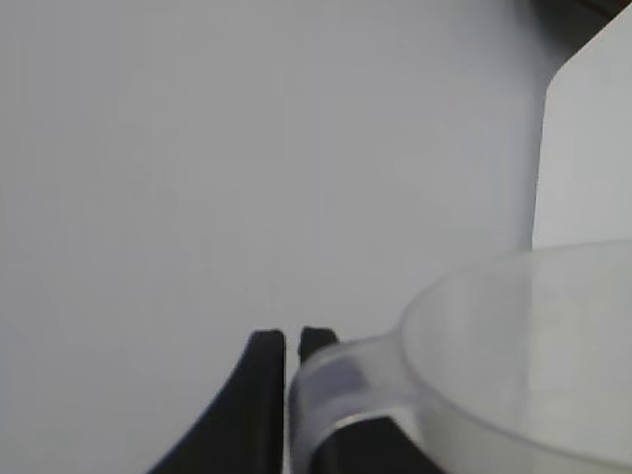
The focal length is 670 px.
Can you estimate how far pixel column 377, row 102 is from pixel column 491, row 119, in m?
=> 0.131 m
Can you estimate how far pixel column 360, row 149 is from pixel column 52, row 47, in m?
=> 0.294 m
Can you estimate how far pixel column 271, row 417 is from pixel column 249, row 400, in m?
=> 0.005 m
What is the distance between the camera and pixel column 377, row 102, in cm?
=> 67.1 cm
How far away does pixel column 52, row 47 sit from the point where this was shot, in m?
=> 0.582 m
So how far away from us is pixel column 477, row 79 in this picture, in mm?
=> 724 mm
